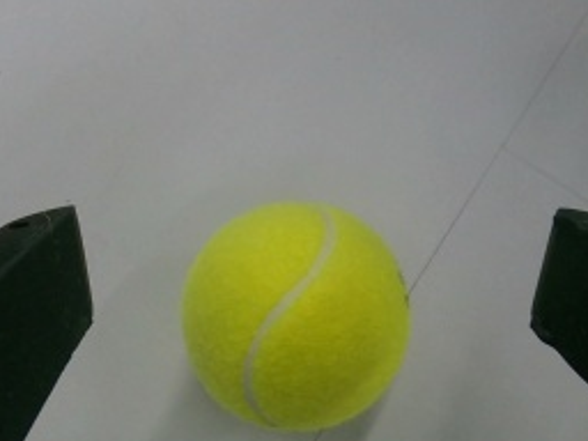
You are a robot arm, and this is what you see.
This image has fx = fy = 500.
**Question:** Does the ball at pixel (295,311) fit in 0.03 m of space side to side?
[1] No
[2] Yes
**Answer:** 1

